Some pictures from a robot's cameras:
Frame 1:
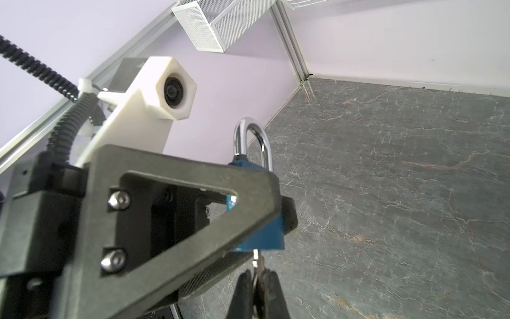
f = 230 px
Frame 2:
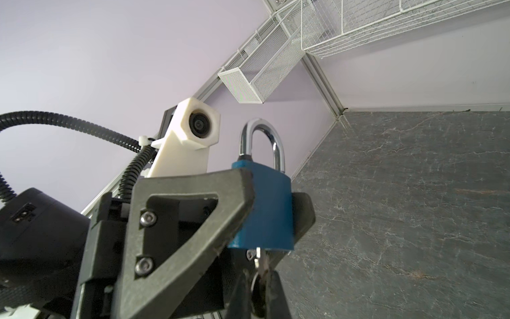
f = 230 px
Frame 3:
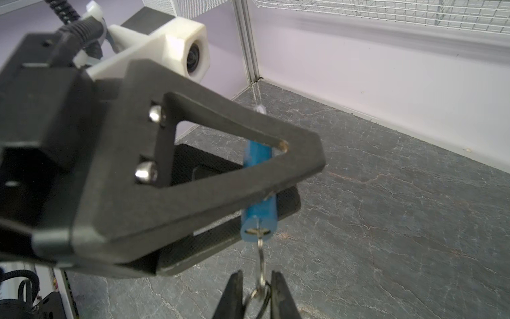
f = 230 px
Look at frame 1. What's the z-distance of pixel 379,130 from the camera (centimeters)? approximately 50.9 centimetres
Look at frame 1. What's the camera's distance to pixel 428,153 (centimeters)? approximately 42.3 centimetres
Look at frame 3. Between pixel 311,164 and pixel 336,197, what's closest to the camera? pixel 311,164
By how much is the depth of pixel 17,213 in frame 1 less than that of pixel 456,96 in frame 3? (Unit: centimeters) 36.7 centimetres
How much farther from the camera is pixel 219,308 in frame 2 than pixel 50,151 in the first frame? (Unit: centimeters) 3.8 centimetres
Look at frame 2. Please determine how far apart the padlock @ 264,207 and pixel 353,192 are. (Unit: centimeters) approximately 52.2 centimetres
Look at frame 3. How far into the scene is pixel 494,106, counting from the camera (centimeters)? approximately 41.5 centimetres
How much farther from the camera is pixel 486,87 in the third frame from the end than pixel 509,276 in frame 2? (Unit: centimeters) 13.4 centimetres
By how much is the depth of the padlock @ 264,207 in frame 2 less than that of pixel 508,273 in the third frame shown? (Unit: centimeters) 22.3 centimetres
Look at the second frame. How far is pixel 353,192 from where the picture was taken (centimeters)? approximately 56.4 centimetres
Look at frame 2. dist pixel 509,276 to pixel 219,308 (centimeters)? approximately 41.5 centimetres
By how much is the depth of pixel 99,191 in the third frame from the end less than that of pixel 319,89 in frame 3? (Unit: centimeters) 58.8 centimetres
